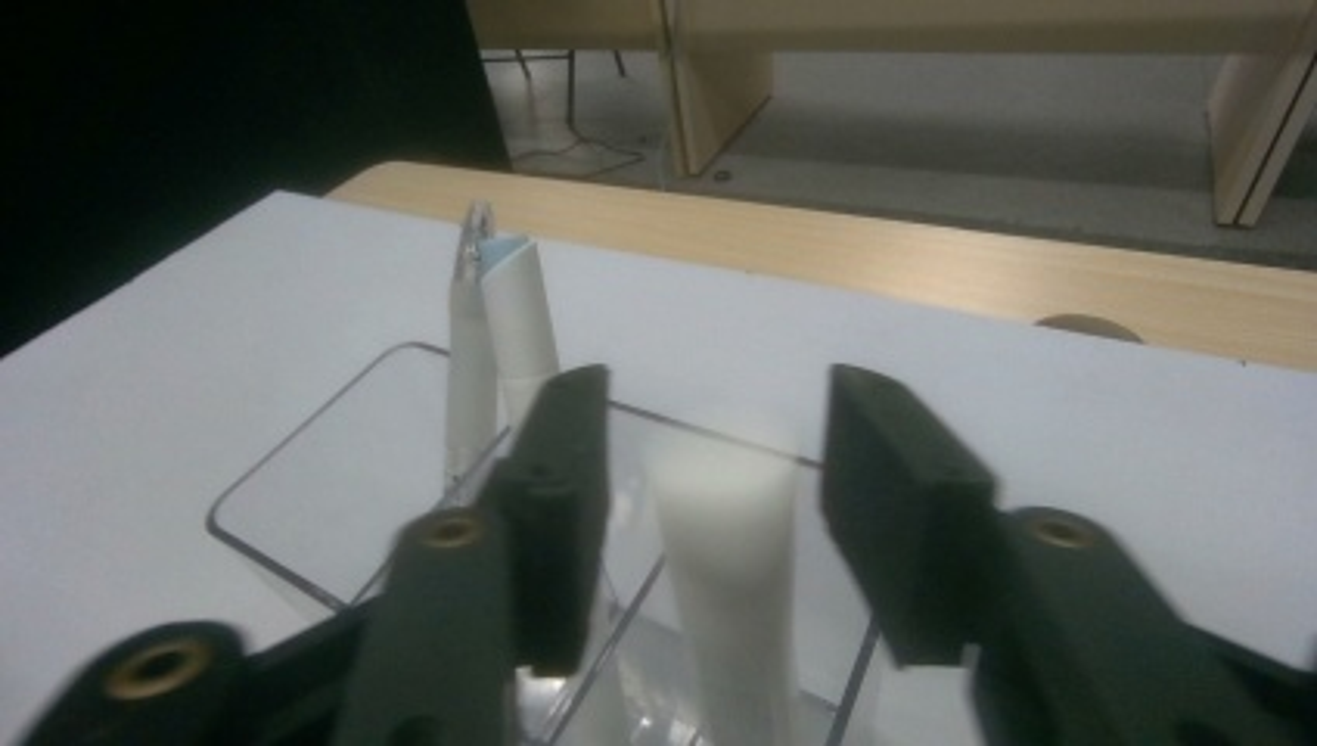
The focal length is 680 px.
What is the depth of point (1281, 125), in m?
1.22
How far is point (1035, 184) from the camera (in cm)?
156.2
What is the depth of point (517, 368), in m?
0.13
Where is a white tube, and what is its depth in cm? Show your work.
Pixel: (510, 256)
Opposite edges: (493, 335), (551, 324)
Size in pixels = √((551 - 493)² + (335 - 324)²) = 59 px
Physical size ≈ 1.2 cm
Distance = focal length × physical size / size in pixels = 680 × 1.2 / 59 = 13.8 cm
